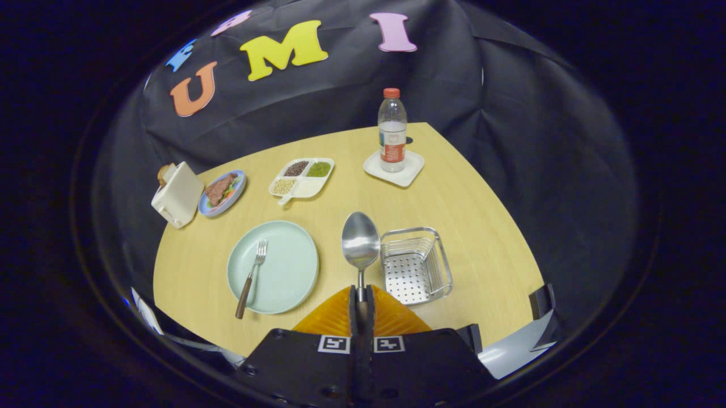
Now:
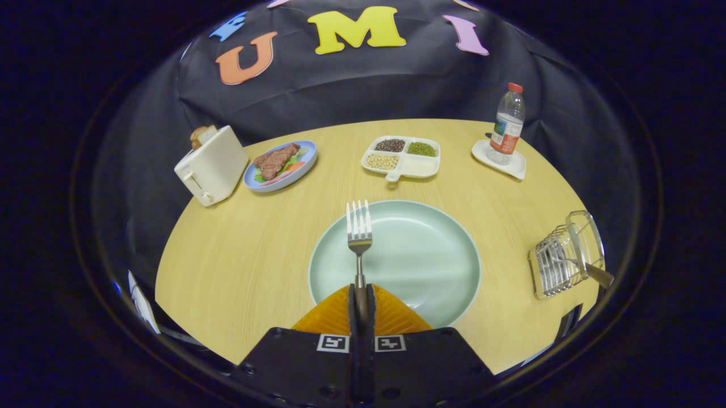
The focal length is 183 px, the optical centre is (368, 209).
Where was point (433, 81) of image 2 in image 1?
[356, 90]
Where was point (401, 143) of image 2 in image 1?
[305, 165]
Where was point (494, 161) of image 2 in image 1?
[385, 171]
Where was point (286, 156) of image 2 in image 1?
[225, 185]
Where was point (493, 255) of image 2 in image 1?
[344, 263]
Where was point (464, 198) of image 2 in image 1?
[336, 213]
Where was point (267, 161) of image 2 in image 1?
[212, 191]
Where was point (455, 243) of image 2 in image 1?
[310, 253]
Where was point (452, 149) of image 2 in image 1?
[350, 163]
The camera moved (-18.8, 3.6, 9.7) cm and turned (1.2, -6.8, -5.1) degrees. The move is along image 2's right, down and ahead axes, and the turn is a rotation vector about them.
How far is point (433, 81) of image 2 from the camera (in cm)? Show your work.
Same point in image 1: (356, 90)
Lens distortion: too large to triangulate
Estimated depth ≈ 51.8 cm
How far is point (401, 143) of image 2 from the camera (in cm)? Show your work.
Same point in image 1: (305, 165)
Lens distortion: too large to triangulate
Estimated depth ≈ 41.0 cm
